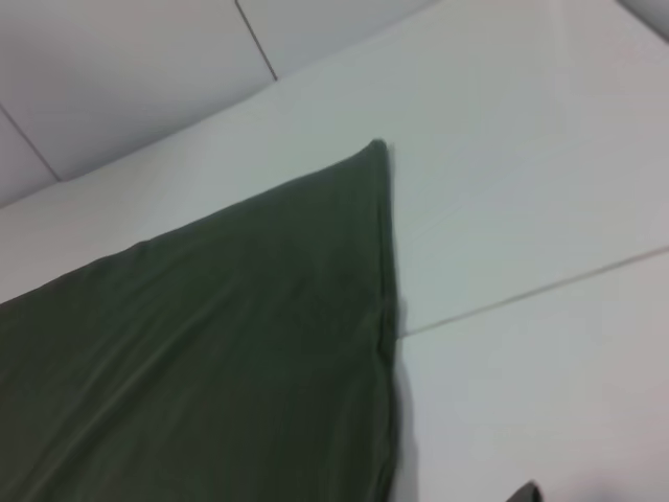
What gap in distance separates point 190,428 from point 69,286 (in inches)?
13.30

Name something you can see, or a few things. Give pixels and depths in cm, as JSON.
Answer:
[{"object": "shirt", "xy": [230, 345], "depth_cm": 46.9}, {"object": "tabletop", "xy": [523, 187], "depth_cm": 45.7}]

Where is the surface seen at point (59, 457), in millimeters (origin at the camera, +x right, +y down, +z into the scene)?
(-200, 145, 455)

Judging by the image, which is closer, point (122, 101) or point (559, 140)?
point (559, 140)

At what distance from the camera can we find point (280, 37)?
874 mm

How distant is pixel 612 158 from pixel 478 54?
0.282 meters

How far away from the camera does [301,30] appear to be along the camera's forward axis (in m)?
0.870

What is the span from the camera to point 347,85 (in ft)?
2.555

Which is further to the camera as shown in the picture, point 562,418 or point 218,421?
point 218,421

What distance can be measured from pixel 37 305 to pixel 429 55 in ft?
1.686

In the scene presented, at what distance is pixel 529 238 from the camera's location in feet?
1.353

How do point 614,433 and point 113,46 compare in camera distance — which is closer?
point 614,433

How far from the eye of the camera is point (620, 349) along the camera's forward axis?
318 millimetres

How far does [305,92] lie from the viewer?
2.707 feet

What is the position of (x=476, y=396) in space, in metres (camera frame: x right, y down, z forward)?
(0.072, 0.075, 0.336)

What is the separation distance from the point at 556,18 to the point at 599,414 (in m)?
0.493

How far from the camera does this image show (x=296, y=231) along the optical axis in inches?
21.92

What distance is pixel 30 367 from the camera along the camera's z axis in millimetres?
579
